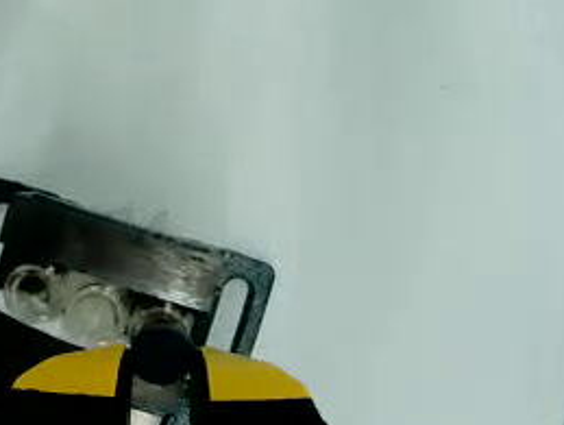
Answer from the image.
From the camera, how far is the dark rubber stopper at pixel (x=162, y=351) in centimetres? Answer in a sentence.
The dark rubber stopper at pixel (x=162, y=351) sits about 12.3 cm away.
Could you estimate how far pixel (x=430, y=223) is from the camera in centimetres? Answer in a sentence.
I'd say 23.3 cm.
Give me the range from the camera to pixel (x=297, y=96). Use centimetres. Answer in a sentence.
The camera is 21.7 cm from pixel (x=297, y=96).
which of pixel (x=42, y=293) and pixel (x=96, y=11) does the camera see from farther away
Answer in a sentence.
The more distant is pixel (x=96, y=11).
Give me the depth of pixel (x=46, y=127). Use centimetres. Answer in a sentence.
It's roughly 18.4 cm from the lens.
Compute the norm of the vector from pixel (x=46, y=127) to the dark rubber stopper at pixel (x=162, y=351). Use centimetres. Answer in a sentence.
I get 12.2 cm.
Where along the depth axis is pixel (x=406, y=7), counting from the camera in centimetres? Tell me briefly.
Roughly 23.9 cm.
